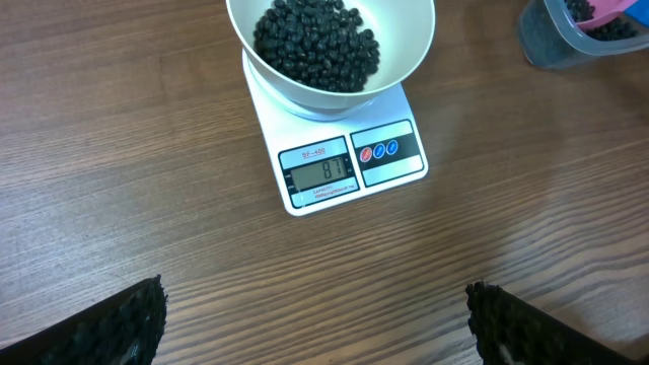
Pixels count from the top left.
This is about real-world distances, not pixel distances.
(1) How far is the spot at (96, 240) located from the spot at (264, 340)?
Solution: 17.0 cm
(2) What's the distance to the spot at (208, 299) from the camera position?
Solution: 29.1 cm
(3) Compute the depth of the spot at (248, 304) in camera coordinates.
Solution: 29.6 cm
(4) please estimate depth for the spot at (200, 47)
Solution: 33.6 cm
(5) I'd like the distance from the camera to the spot at (290, 265).
Solution: 30.9 cm
